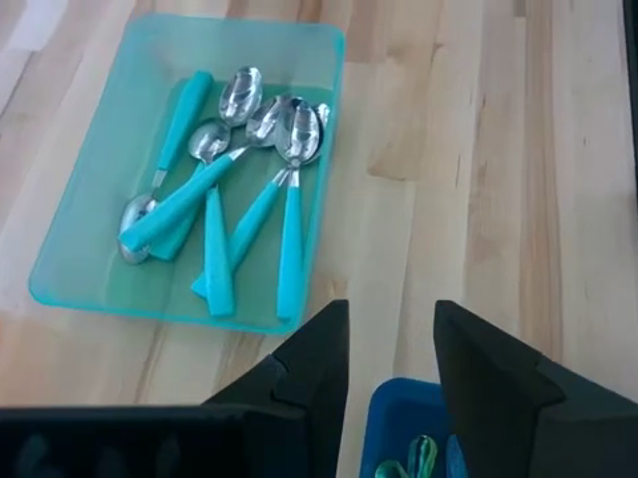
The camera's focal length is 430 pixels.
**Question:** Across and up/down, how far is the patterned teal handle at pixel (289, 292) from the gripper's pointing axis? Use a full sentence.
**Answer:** The sideways and vertical offset from the gripper's axis to the patterned teal handle at pixel (289, 292) is 6.0 centimeters to the left and 9.2 centimeters down.

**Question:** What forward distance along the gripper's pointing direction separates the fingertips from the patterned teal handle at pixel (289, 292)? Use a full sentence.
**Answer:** The axial distance from the jaws to the patterned teal handle at pixel (289, 292) is 19.8 centimeters.

